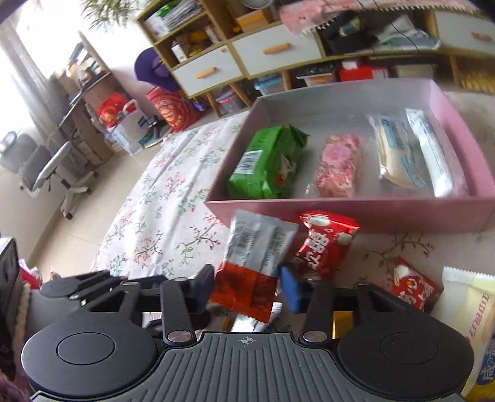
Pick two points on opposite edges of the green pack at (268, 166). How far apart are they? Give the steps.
Physical size ≈ 5.5 cm
Opposite edges: (244, 152), (293, 180)
Size in the image = √((293 - 244)² + (180 - 152)²) = 56 px
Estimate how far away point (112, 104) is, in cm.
132.0
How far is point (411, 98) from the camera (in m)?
0.211
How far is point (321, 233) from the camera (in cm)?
14.4
